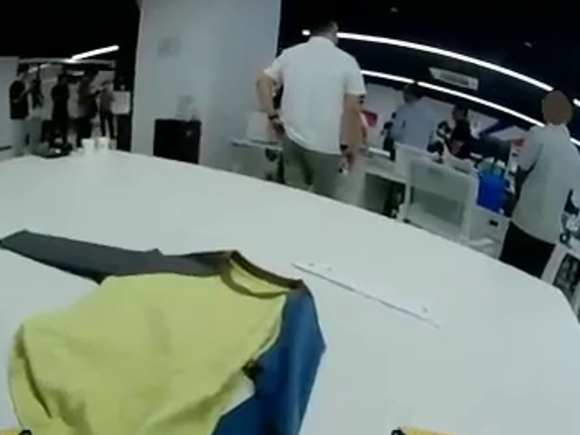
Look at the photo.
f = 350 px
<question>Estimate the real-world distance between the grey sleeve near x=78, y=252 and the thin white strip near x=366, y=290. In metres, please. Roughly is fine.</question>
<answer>0.5 meters</answer>
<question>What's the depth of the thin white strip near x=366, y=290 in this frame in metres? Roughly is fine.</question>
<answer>0.6 meters</answer>
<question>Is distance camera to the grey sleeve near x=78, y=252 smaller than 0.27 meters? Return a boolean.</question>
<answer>false</answer>
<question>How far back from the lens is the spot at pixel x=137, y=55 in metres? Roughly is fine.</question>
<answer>3.1 meters</answer>
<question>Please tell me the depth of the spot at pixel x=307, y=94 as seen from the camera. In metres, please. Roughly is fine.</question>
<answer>2.1 meters</answer>
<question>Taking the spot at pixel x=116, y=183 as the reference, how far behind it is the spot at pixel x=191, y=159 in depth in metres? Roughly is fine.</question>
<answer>1.9 meters</answer>
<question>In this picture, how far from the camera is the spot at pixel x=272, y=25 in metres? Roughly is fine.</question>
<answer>3.3 meters</answer>
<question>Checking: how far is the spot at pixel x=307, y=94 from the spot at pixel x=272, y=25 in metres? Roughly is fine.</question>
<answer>1.9 meters</answer>
